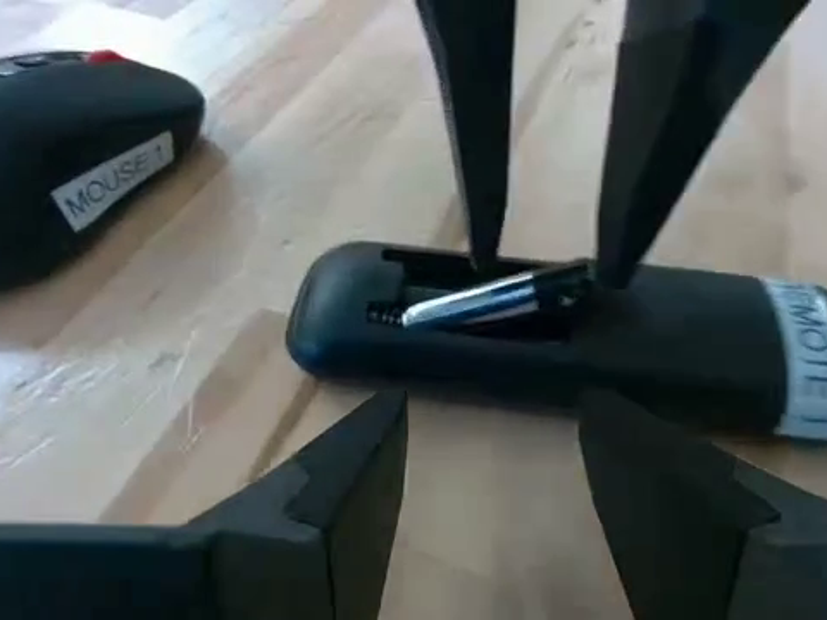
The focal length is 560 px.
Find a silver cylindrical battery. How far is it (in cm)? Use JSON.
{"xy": [478, 302], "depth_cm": 12.6}
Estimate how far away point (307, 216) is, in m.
0.17
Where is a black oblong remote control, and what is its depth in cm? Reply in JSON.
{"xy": [609, 336], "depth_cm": 12.6}
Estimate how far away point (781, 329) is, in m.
0.13
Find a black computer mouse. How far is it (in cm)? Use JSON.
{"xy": [33, 164], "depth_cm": 14.5}
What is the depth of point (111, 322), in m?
0.15
